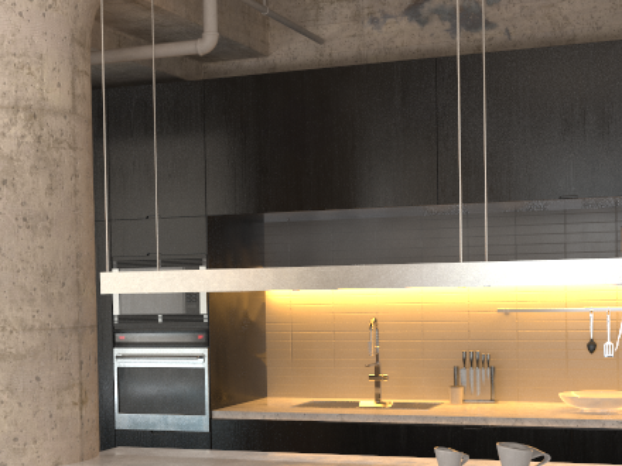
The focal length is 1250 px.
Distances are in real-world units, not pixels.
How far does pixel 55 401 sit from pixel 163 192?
9.01ft

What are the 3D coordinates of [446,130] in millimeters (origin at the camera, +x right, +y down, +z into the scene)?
(764, -581, 7348)

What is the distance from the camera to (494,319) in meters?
8.24

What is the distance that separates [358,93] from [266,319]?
1.96 metres

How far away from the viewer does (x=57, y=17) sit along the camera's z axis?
547 centimetres

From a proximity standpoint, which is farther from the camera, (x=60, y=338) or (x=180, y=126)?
(x=180, y=126)

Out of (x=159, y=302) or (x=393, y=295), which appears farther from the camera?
(x=393, y=295)

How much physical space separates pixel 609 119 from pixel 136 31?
113 inches

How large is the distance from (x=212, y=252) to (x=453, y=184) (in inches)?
62.2

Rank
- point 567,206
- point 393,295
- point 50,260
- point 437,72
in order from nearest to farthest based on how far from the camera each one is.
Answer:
point 50,260, point 437,72, point 567,206, point 393,295

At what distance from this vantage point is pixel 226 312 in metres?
8.07

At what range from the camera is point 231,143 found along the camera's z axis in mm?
7774

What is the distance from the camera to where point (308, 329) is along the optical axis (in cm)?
864

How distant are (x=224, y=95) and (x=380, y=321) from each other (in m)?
1.88

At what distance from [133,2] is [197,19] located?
688mm

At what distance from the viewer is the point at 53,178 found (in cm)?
541

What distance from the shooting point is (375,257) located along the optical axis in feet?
27.9

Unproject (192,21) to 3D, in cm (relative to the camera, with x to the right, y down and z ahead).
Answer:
(-71, -126, 760)

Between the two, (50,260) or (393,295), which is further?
(393,295)

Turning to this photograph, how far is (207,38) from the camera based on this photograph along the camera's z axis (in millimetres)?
6485

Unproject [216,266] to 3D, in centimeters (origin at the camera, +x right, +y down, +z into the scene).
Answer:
(-60, 21, 794)

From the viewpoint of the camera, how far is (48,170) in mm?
5391

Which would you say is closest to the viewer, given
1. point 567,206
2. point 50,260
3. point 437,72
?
point 50,260
